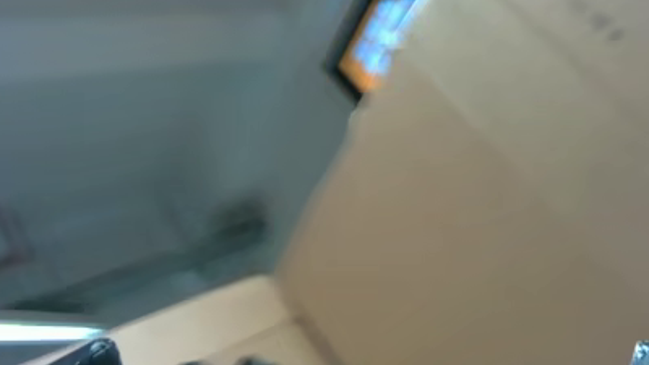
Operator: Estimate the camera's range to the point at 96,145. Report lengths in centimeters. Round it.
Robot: about 271 centimeters
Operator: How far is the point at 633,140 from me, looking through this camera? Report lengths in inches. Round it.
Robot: about 22 inches
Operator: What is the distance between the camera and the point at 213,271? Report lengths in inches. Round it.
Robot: about 127 inches
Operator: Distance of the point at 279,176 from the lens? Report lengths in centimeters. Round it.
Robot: about 314 centimeters
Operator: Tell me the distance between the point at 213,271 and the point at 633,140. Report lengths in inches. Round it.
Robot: about 114 inches
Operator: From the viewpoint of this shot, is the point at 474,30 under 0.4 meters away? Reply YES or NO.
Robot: NO
